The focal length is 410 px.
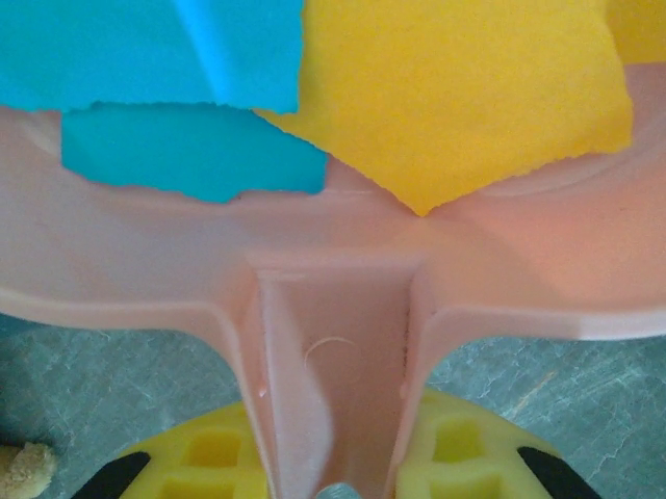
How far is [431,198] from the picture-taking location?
2.73 inches

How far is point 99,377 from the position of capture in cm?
37.2

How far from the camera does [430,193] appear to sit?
6.9 cm

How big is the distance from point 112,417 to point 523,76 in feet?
1.39

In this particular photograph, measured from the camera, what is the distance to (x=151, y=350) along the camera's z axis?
0.37 metres

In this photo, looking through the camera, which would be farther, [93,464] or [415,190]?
[93,464]

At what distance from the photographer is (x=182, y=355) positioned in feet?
1.20

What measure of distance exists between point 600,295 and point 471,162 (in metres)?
0.03

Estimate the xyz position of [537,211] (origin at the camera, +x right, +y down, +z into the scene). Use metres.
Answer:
(0.034, -0.006, 0.067)

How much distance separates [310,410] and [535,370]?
34.0 centimetres

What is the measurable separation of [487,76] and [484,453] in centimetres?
5.8

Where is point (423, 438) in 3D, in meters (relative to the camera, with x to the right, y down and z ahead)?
(0.015, 0.030, 0.066)

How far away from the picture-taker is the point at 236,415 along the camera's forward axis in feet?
0.24

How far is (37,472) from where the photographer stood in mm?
355

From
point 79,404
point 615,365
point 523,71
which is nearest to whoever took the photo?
point 523,71

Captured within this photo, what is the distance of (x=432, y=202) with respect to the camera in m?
0.07

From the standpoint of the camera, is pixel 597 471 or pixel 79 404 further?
pixel 79 404

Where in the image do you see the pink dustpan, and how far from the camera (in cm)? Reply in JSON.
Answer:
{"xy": [333, 313], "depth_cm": 6.0}
